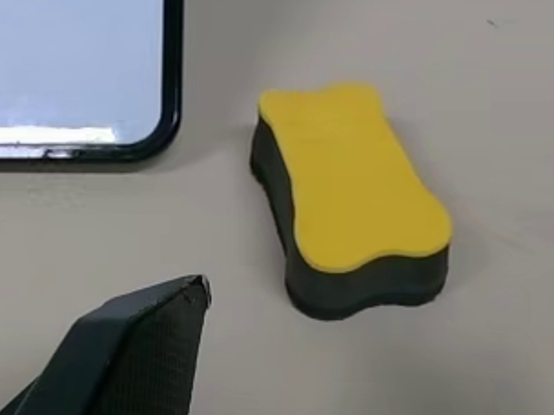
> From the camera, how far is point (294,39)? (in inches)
Around 10.5 inches.
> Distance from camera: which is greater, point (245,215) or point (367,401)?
Probably point (245,215).
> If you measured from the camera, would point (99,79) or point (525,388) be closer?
Point (525,388), by the look of it.
